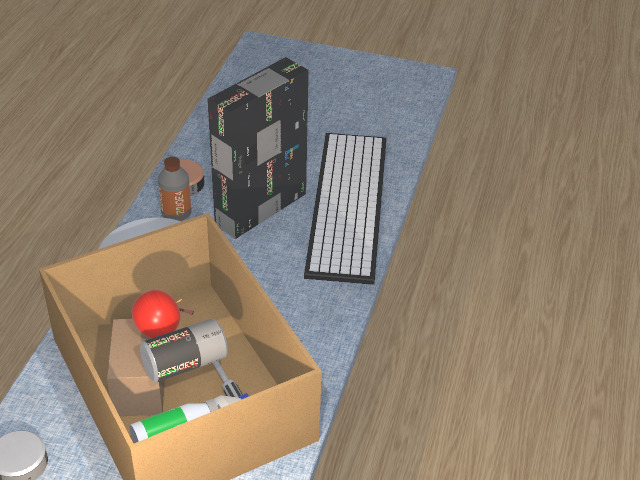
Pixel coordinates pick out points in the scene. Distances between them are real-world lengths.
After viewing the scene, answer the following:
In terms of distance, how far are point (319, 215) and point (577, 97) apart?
177.7 centimetres

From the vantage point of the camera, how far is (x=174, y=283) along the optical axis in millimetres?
1872

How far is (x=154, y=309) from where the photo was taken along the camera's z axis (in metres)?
1.643

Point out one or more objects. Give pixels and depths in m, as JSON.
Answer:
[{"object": "keyboard", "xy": [347, 210], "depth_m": 2.067}, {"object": "bottle", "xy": [174, 190], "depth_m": 1.999}]

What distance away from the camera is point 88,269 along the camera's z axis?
174.9 cm

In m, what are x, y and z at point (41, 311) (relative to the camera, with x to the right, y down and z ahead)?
(-0.728, 0.187, 2.763)

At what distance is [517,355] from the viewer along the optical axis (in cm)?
269.1

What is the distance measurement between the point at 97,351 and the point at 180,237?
23.9 cm

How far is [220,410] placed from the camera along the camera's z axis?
150.4 cm

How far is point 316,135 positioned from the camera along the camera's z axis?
226.6cm

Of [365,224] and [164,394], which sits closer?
[164,394]

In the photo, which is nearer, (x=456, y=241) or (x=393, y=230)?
(x=393, y=230)

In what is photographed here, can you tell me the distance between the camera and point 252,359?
1794 mm

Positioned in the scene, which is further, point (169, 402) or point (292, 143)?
point (292, 143)

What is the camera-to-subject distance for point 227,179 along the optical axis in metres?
1.931

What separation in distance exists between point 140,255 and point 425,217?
1.426 m

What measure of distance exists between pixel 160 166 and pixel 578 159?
5.235 feet

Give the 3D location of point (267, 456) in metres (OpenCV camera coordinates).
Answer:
(-0.081, 0.334, 1.631)
